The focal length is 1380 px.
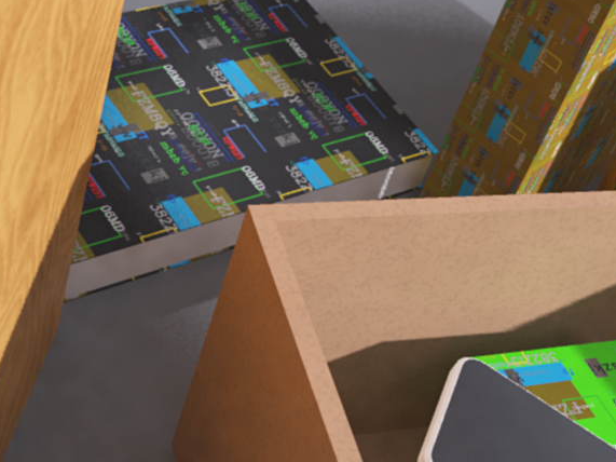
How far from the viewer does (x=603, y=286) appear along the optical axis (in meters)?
0.665

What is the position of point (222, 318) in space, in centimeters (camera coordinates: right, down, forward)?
(-3.6, 3.8, 59.3)

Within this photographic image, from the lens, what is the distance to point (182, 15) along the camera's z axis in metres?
0.854

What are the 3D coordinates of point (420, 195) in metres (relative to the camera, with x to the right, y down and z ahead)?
(0.068, -0.021, 0.828)

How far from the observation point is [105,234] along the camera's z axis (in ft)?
2.346

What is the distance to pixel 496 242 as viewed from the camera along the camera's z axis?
611mm

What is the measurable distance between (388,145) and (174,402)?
0.719 feet

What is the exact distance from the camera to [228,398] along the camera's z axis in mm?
591

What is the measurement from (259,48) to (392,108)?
90 mm

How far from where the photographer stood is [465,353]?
67.5cm

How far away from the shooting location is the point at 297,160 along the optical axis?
31.13 inches

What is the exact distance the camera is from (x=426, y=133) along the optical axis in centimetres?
88.6

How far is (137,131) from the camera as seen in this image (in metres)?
0.773

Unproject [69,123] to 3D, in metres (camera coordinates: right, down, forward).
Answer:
(-0.088, -0.040, 0.516)
